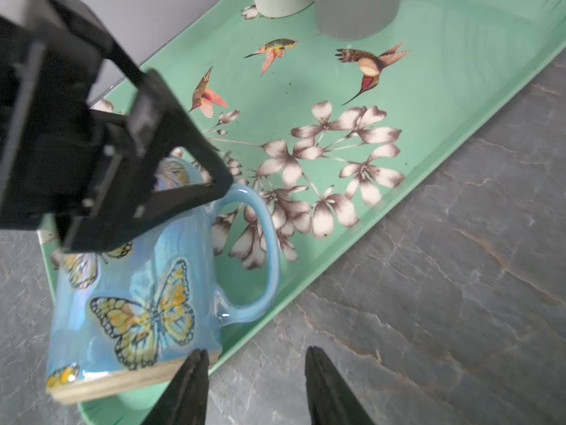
### So, is the handle at (x=233, y=314) within 0.5 in of the straight line the gripper's pointing along?
no

### Quick check: is the end effector to the left of the blue butterfly mug at (x=143, y=307)?
no

### Will the fingertips stop short of the blue butterfly mug at (x=143, y=307) if the gripper is pushed forward 1.5 in?
no

### To decrease the distance from the green floral tray at (x=331, y=121), which vertical direction in the image should the gripper take?
up

### Which horizontal direction, as seen in the wrist camera image, should the green floral tray at (x=331, y=121) be moved so it's aligned with the gripper?
left

### In image coordinates, must the green floral tray at (x=331, y=121) move up or down to reach the blue butterfly mug at (x=143, y=307)?
down

### With the camera as the reference point, is the green floral tray at (x=331, y=121) closer or farther than the blue butterfly mug at (x=143, y=307)?
farther

